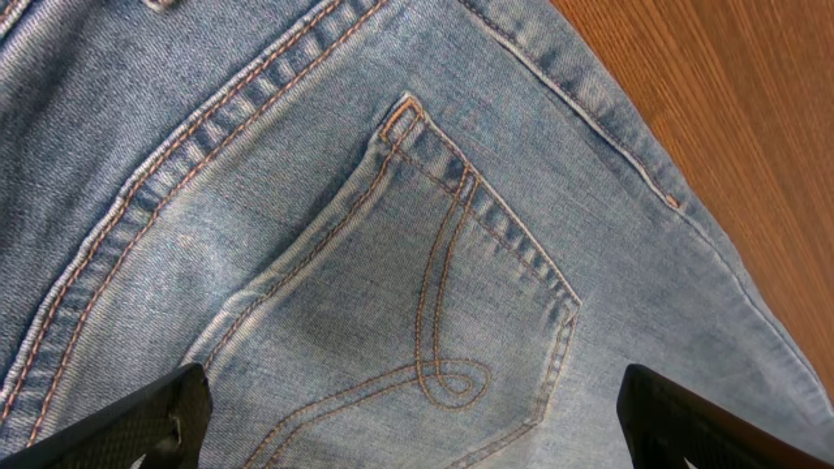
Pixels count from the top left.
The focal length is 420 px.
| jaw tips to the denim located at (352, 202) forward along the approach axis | 0.047 m |
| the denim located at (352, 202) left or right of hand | left |
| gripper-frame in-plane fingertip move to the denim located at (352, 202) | left by 0.019 m; up by 0.025 m |
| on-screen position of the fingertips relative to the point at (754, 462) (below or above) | above |
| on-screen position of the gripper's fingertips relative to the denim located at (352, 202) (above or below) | below |
